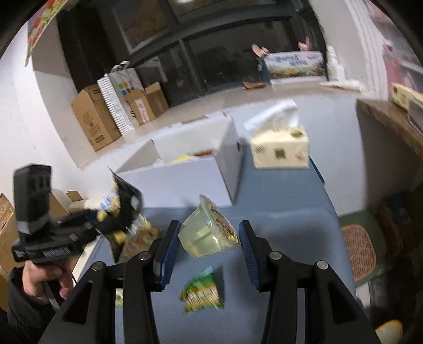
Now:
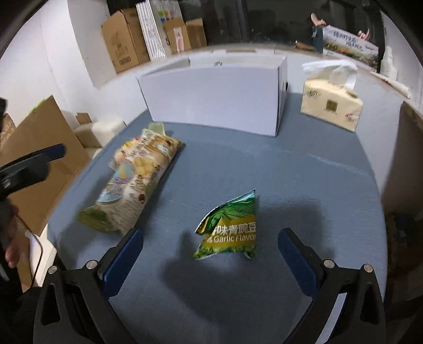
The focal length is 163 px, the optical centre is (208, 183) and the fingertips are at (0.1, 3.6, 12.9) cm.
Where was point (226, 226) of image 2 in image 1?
[195, 295]
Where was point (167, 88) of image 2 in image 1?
[138, 184]
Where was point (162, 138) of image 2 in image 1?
[146, 231]
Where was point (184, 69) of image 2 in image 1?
[147, 169]
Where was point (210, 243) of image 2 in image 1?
[189, 306]
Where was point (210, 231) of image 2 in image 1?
[187, 298]
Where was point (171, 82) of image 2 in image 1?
[139, 179]
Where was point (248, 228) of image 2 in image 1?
[211, 292]
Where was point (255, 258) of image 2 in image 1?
[224, 308]
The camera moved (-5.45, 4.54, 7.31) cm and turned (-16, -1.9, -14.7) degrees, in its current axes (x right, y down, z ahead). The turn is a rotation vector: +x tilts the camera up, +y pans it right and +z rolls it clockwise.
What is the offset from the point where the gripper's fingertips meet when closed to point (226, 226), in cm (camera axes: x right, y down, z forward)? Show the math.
Match in image 1: (195, 295)
Lens distortion: too large to triangulate
Estimated depth ~ 13.5 cm
Right of the camera = (x - centre x) * depth / focal length = (226 - 208) * 13.5 / 163 = 1.5 cm
Down from the camera = (y - centre y) * depth / focal length = (226 - 183) * 13.5 / 163 = 3.6 cm
Offset = (right, down, depth) - fingertips = (1.5, 3.6, 13.5) - (0.1, 3.6, 12.9) = (1.4, 0.0, 0.6) cm
If I closed now, would that point be between the fingertips? maybe
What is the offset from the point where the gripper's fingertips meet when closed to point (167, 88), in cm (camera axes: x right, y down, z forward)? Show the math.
Match in image 1: (138, 184)
Lens distortion: too large to triangulate
Estimated depth ~ 26.6 cm
Right of the camera ~ -7.8 cm
Down from the camera ~ -18.1 cm
Offset = (right, down, depth) - fingertips = (-7.8, -18.1, 26.6) - (0.1, 3.6, 12.9) = (-7.9, -21.7, 13.7) cm
If I closed now, would that point be between the fingertips? no
